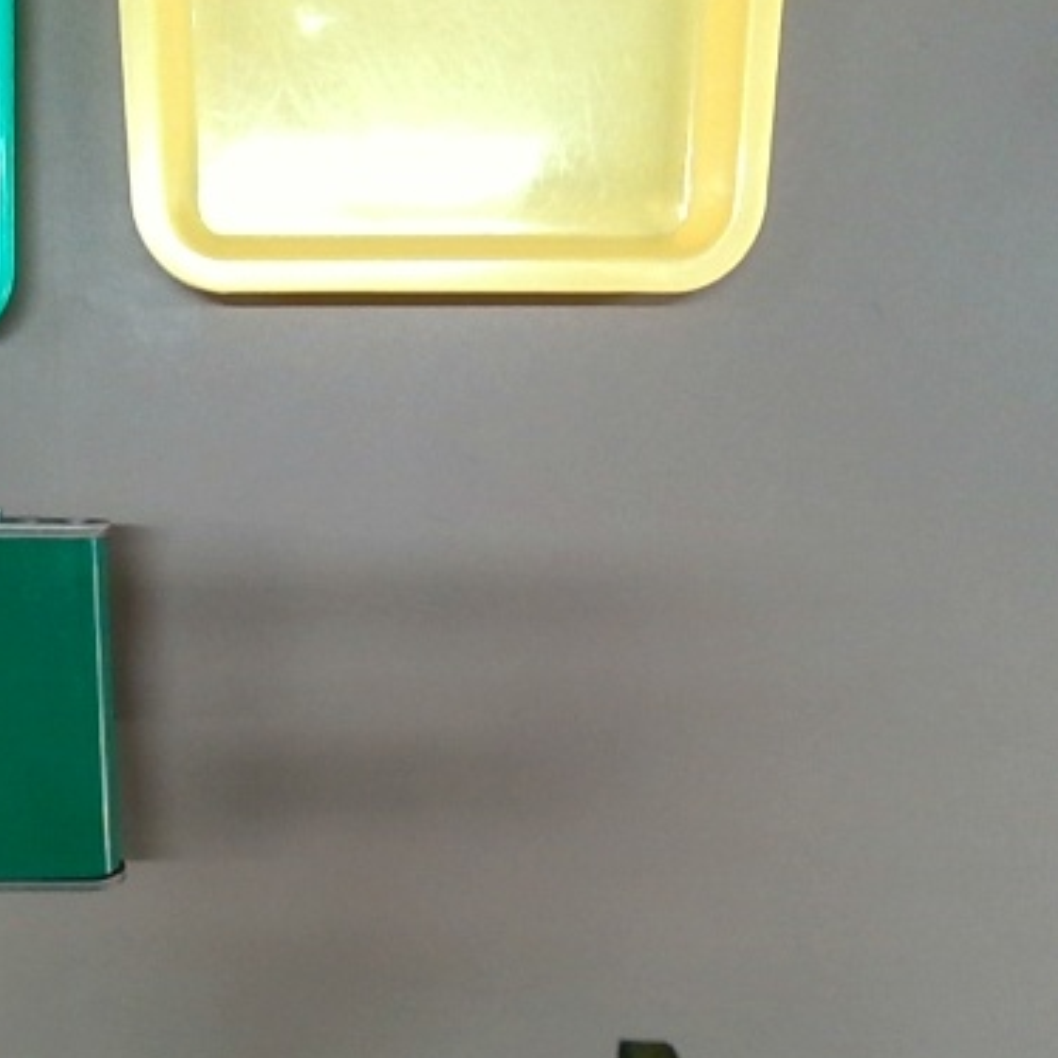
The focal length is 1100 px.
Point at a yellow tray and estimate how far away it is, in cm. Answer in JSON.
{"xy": [335, 140], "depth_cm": 46.6}
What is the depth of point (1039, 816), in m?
0.564
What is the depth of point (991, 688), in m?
0.545
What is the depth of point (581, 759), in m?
0.545
